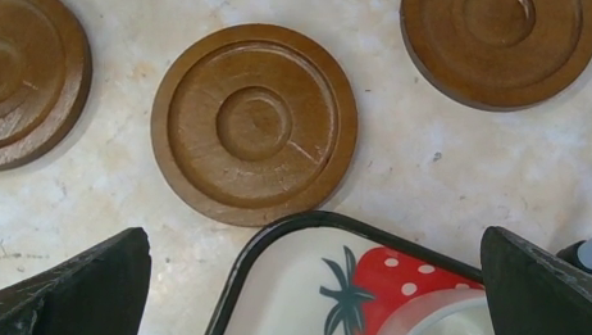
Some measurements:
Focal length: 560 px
[request] Report the point-to-point distance between point (250, 127) and point (276, 234). (in centimetres) Leave out the unit.
[reply] 5.9
[request] How much distance separates the camera from point (331, 141)? (in centimetres) Leave out the unit.
[reply] 29.2
[request] Find the distance between point (137, 162) and the camera. (in centimetres) Leave out the unit.
[reply] 30.6
[request] Answer this for the image: point (139, 298) closer to the camera than point (276, 234)?
[reply] yes
[request] I'm wondering how far point (139, 298) is from point (401, 197). (in centimetres) Leave out the unit.
[reply] 18.2
[request] Estimate how far from the lens point (250, 127) is. (in centimetres) Leave out the unit.
[reply] 29.9
